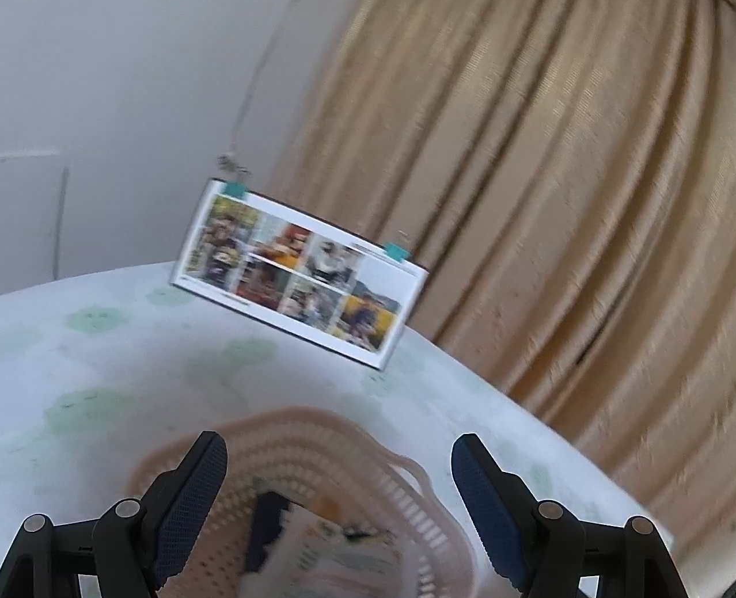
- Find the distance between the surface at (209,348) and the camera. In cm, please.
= 32.8
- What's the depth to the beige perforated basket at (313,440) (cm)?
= 21.9
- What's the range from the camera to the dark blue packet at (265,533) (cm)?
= 16.1
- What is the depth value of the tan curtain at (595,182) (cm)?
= 77.3
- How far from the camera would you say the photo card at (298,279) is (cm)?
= 41.8
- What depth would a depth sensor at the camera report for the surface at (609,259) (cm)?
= 73.6
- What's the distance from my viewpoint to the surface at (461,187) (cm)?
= 86.9
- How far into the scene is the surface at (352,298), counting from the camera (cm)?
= 43.1
